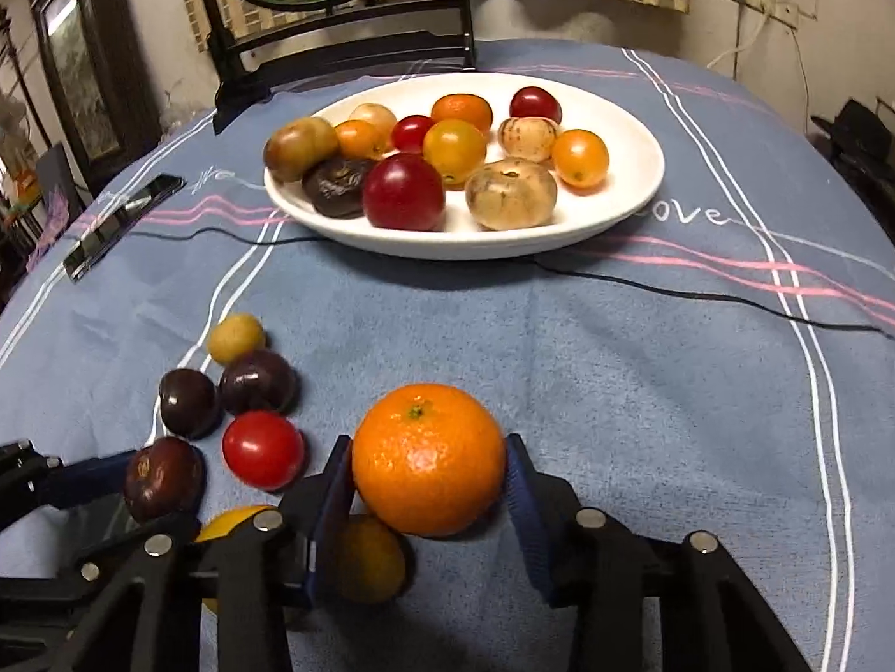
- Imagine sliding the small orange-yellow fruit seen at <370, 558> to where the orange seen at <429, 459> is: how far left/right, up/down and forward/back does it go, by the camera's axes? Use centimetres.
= right by 1.6, up by 3.0 and back by 0.0
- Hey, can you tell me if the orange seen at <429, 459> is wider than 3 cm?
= yep
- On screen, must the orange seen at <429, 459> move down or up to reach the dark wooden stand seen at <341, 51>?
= up
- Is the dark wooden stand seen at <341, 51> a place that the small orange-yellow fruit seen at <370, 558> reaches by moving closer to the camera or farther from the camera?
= farther
